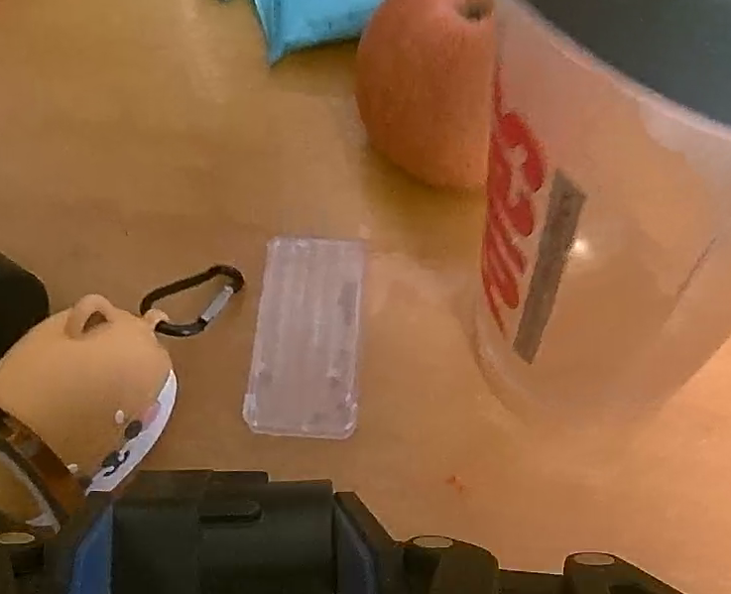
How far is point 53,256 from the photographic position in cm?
26.3

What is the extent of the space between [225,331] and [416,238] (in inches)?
2.88

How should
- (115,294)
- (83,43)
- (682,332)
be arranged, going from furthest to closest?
(83,43), (115,294), (682,332)

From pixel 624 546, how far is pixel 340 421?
96mm

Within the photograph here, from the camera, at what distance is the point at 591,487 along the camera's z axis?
0.215 metres

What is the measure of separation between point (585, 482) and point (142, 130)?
0.703 ft

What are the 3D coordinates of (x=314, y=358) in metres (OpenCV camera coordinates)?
(-0.016, 0.019, 0.234)

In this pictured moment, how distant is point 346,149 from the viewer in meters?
0.279

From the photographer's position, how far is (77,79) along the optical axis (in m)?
0.308

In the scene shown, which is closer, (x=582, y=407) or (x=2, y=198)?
(x=582, y=407)

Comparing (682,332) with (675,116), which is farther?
(682,332)

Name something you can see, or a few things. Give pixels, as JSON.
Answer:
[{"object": "clear plastic case", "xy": [308, 350]}]

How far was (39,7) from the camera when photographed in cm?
33.8

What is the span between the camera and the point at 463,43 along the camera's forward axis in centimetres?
21.8

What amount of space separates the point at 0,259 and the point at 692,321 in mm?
195

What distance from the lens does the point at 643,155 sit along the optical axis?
106mm

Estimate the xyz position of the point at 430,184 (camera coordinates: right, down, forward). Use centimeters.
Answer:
(2.4, -4.0, 26.8)

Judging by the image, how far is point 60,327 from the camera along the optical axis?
189 millimetres
